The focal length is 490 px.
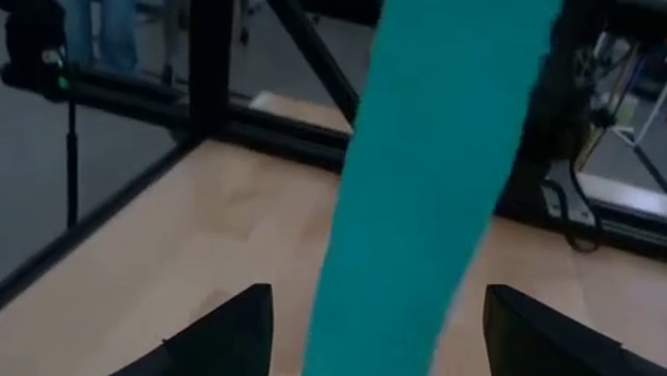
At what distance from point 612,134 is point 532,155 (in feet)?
11.56

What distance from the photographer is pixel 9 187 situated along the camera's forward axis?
170.5cm

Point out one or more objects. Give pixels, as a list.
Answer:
- strip (443, 158)

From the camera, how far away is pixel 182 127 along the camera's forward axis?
1.910 feet

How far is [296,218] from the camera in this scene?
0.47 m

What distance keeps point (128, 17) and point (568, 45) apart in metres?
2.32

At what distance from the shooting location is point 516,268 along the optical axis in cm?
46.0

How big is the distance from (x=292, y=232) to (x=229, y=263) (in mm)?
74

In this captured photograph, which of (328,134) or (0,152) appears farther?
(0,152)

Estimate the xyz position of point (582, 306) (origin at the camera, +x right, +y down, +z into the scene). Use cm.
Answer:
(22.1, 10.5, 42.9)

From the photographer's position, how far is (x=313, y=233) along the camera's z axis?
0.45 meters

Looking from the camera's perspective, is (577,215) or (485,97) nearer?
(485,97)

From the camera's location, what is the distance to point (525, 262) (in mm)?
473

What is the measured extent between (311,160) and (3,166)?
1.74 meters

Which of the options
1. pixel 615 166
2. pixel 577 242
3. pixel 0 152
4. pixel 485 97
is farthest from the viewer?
pixel 615 166

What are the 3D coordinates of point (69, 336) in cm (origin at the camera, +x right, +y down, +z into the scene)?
(-17.4, 9.8, 31.1)

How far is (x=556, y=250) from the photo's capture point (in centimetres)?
49.8

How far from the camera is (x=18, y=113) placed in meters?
2.18
